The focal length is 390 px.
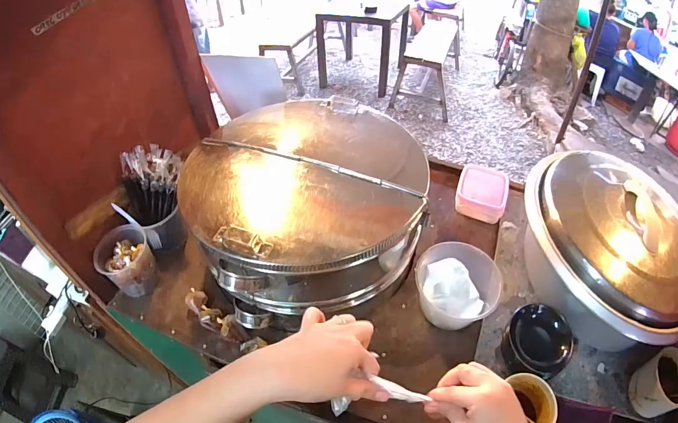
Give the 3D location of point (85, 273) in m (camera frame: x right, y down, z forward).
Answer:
(-0.476, 0.094, 0.605)

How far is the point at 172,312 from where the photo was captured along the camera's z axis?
2.130 feet

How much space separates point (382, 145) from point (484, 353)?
39.1 cm

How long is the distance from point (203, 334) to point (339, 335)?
14.33 inches

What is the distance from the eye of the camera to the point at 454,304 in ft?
2.022

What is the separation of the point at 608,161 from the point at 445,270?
0.434 meters

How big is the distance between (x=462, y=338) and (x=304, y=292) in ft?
0.927

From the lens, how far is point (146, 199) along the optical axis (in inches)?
27.48

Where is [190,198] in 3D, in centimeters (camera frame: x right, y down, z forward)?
(-22.6, -2.6, 56.1)

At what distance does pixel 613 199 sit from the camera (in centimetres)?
56.7

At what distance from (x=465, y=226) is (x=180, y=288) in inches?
23.59

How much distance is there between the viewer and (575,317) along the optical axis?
0.540 metres

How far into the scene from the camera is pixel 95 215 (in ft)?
2.026

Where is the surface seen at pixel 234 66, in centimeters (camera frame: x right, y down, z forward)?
(-22.0, -32.5, 78.2)

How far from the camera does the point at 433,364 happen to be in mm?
569

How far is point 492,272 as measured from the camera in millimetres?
622

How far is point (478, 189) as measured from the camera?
2.544ft

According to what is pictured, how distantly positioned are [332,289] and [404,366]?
0.555 ft
